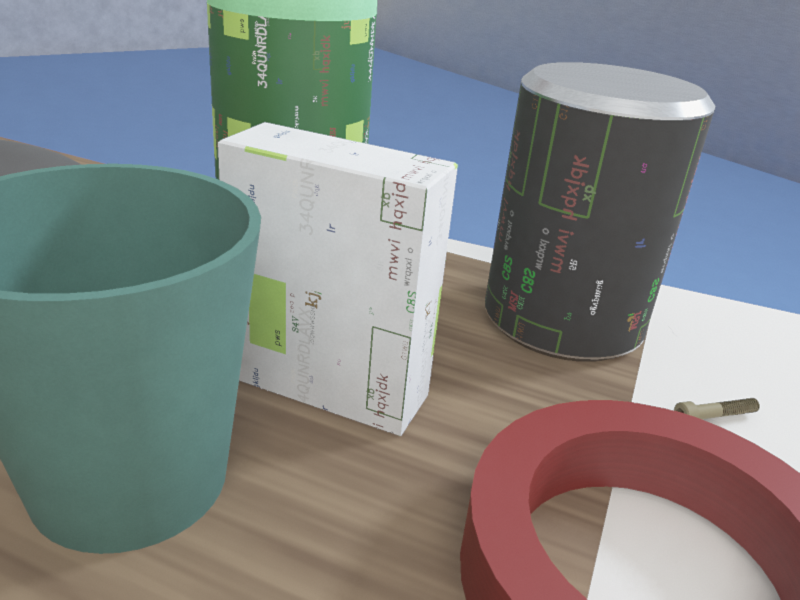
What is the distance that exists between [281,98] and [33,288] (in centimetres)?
10.9

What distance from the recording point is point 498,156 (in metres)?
2.568

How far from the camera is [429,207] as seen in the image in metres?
0.205

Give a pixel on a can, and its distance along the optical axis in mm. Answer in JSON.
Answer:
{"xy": [592, 205], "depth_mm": 259}

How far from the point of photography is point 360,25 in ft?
0.847

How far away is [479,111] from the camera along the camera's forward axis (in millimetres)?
3125

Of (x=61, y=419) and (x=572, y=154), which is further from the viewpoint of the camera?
(x=572, y=154)

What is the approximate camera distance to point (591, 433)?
218 millimetres

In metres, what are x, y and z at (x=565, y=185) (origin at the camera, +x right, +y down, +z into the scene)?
(0.062, -0.043, 0.260)

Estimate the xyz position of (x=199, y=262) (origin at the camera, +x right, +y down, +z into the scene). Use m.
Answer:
(-0.061, -0.011, 0.213)

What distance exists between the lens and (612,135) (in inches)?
9.66

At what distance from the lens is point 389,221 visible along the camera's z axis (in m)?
0.208

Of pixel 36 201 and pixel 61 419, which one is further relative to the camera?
pixel 36 201

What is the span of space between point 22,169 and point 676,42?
9.585 ft

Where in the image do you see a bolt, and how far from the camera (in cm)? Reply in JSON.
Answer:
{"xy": [718, 408], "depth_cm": 26.7}

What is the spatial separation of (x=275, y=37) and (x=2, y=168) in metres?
0.244

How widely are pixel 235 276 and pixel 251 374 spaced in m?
0.100

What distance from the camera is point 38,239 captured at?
20.2 cm

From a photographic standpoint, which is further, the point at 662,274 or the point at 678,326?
the point at 678,326
